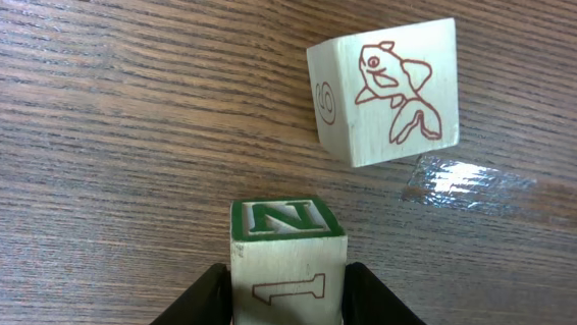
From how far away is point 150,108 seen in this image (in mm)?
98

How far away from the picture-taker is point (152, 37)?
0.09 metres

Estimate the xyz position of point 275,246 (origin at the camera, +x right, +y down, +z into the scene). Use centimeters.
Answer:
(-0.3, 2.1, 8.3)

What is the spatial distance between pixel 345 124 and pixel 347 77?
11mm

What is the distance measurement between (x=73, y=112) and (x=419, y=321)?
0.10 metres

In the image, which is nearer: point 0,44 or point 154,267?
point 0,44

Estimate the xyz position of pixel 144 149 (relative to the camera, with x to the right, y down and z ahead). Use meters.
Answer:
(-0.044, -0.004, 0.100)

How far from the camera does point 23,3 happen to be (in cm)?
8.7

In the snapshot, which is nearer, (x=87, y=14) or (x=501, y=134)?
(x=87, y=14)

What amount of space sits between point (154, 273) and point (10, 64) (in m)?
0.07

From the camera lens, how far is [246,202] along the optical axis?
104 mm

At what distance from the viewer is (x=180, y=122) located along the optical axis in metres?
0.10

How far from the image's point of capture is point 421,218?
122mm

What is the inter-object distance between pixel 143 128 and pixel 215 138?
0.070ft

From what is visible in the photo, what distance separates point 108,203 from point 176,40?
0.05 m

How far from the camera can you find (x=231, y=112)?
0.10 metres

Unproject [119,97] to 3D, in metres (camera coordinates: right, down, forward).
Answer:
(-0.049, -0.019, 0.096)

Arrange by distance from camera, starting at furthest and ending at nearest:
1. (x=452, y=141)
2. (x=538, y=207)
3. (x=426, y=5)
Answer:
1. (x=538, y=207)
2. (x=426, y=5)
3. (x=452, y=141)

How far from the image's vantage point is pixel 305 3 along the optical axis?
0.322 ft

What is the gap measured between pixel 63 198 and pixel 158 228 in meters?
0.03

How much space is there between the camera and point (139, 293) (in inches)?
4.35

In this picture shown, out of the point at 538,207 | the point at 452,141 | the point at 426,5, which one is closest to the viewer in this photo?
the point at 452,141

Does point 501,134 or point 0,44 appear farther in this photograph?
point 501,134
